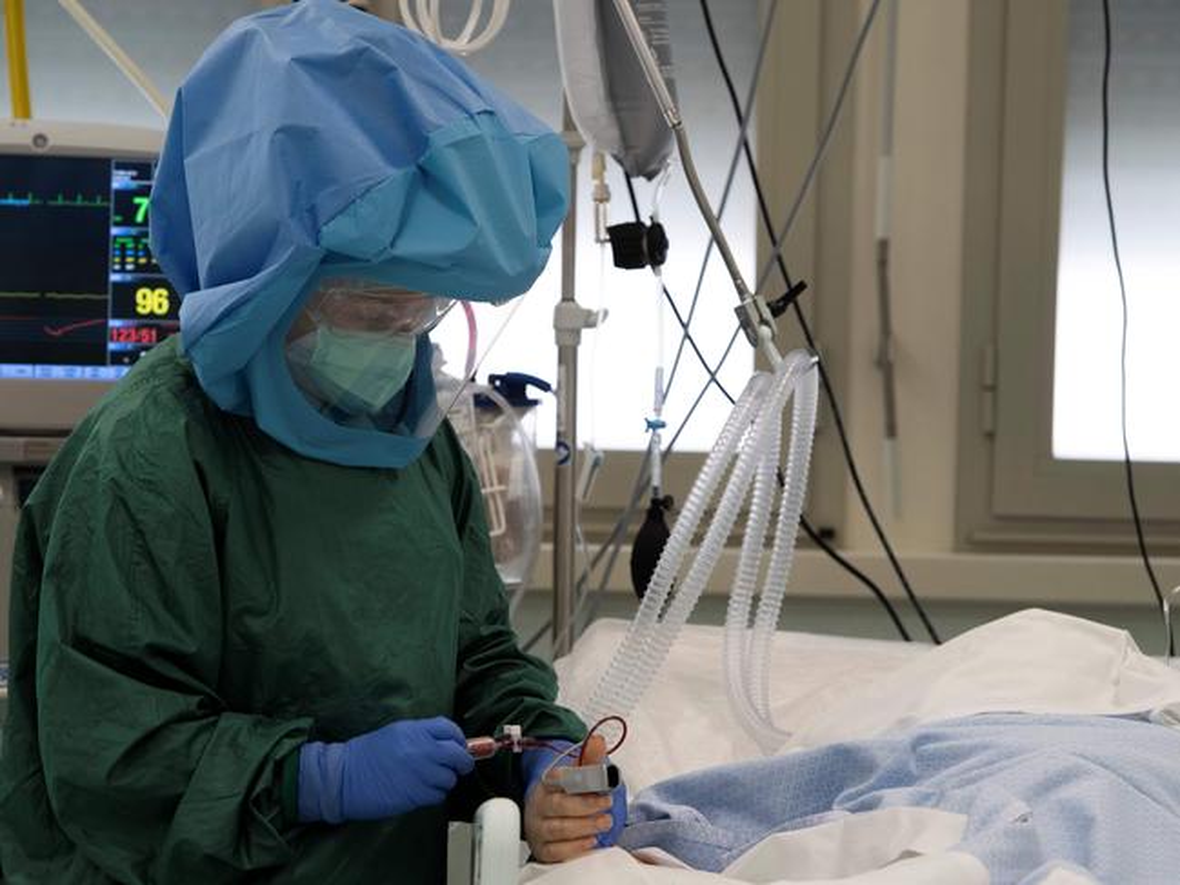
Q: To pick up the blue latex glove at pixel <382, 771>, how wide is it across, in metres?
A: 0.1 meters
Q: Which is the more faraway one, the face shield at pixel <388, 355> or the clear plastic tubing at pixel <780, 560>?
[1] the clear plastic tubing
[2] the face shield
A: [1]
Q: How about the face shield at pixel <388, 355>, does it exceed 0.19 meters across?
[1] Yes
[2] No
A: [1]
